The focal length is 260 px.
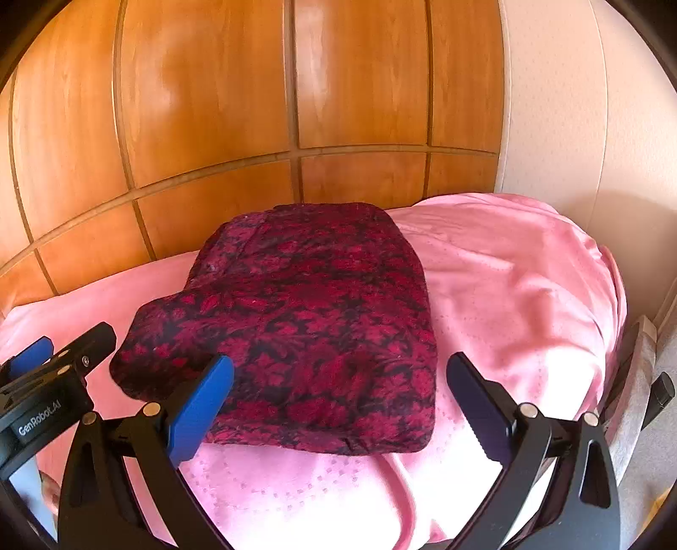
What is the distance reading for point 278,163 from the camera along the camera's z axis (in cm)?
60.4

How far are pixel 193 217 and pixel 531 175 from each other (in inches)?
43.34

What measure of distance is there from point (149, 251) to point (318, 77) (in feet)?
2.09

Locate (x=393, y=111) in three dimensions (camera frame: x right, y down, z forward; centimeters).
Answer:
(16.1, -49.3, 62.9)

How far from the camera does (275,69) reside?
0.46 metres

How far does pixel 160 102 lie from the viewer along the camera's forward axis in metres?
0.39

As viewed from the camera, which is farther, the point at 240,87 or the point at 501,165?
the point at 501,165

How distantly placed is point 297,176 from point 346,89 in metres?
0.28

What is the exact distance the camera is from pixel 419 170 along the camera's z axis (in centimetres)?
76.1

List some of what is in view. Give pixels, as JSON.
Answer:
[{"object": "pink bedspread", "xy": [529, 288]}]

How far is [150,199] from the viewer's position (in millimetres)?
518

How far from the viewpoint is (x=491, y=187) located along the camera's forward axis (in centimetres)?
91.3

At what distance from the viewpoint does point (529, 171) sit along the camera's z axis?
0.70 metres

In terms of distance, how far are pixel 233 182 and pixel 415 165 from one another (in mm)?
546

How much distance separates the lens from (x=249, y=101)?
1.579 feet

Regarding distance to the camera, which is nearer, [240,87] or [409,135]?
[240,87]

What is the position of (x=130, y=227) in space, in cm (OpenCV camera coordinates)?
(-55.3, -14.3, 52.3)

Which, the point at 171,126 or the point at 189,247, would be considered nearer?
the point at 171,126
